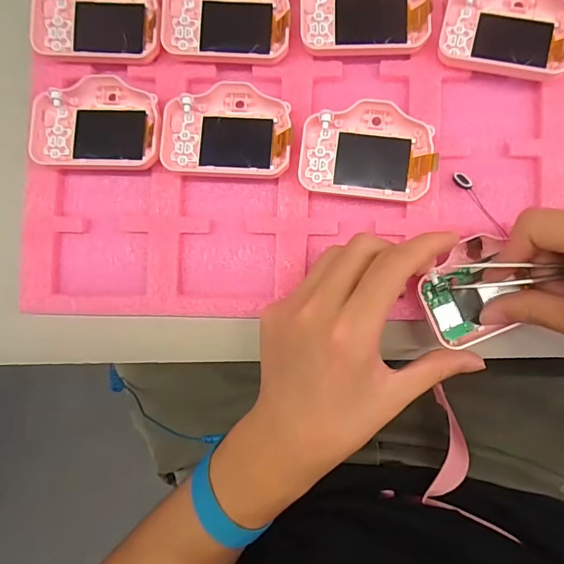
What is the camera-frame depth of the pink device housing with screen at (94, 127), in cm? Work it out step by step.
Opposite edges: (30, 121), (160, 121)
Real span across the line of sight: about 8.7 cm
Span in the image = 160 - 30 = 130 px
Focal length: about 430 px
Depth = focal length * real span / span in the image = 430 * 8.7 / 130 = 28.8 cm
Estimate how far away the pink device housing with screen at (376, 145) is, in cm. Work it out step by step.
Opposite edges: (299, 155), (439, 155)
Real span across the line of sight: about 9.1 cm
Span in the image = 439 - 299 = 140 px
Depth = focal length * real span / span in the image = 430 * 9.1 / 140 = 27.9 cm
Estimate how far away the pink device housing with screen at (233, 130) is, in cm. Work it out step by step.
Opposite edges: (162, 129), (291, 129)
Real span across the line of sight: about 8.6 cm
Span in the image = 291 - 162 = 129 px
Depth = focal length * real span / span in the image = 430 * 8.6 / 129 = 28.7 cm
